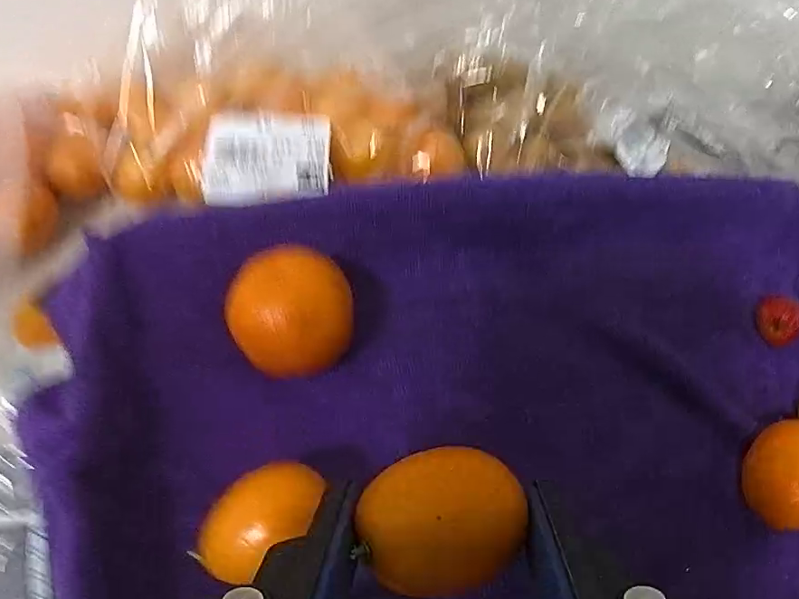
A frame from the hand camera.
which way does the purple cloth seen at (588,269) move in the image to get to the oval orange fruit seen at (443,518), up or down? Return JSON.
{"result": "down"}
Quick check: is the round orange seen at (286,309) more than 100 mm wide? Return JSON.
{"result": false}
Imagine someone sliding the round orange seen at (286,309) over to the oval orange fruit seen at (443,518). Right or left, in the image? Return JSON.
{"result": "right"}
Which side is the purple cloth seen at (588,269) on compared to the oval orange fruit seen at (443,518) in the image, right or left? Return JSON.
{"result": "right"}
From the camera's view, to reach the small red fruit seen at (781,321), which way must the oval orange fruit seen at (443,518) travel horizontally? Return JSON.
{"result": "right"}
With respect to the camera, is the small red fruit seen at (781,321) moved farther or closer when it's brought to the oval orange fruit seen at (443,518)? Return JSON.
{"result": "closer"}
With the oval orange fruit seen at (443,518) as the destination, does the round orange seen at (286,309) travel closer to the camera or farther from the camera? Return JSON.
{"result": "closer"}
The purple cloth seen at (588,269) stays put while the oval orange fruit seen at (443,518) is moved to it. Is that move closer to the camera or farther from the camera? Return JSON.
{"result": "farther"}
